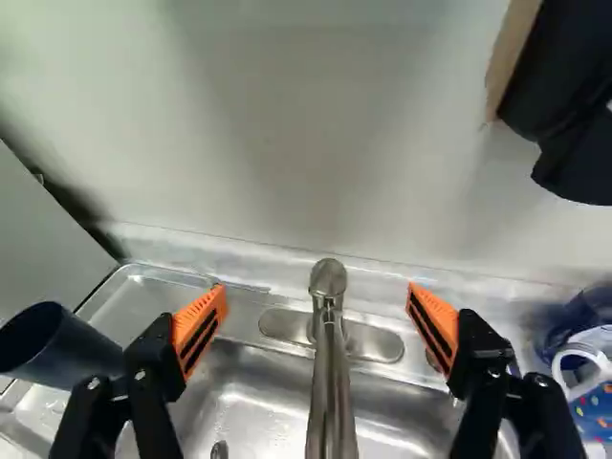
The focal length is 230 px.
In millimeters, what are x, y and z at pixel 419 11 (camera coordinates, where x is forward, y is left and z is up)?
(183, -87, 187)

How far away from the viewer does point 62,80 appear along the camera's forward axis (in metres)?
0.293

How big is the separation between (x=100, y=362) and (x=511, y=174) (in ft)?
1.915

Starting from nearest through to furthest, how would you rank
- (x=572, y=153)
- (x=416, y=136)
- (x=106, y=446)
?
(x=106, y=446), (x=572, y=153), (x=416, y=136)

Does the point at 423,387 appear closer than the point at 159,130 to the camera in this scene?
No

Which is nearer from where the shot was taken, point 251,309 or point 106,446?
point 106,446

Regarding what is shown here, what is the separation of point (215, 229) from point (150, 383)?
377 millimetres

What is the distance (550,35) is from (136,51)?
0.391 m

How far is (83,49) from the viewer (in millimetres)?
259

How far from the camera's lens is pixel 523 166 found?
0.817 feet

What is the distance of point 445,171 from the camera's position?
0.272m

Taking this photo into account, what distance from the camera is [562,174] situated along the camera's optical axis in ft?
0.519

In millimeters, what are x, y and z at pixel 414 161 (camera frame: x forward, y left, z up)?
(271, -120, 92)

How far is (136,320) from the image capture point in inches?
17.59

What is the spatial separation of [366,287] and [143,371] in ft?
1.204

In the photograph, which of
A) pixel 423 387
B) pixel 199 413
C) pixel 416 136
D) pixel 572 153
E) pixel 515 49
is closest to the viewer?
pixel 572 153

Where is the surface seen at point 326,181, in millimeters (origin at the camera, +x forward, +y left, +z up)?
(317, -17, 80)

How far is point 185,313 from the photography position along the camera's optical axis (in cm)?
14.2

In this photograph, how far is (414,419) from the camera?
1.415 feet

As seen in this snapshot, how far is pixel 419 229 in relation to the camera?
341 mm

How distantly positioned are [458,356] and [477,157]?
232mm

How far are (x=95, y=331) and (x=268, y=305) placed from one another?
0.258m

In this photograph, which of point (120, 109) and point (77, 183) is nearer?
point (120, 109)
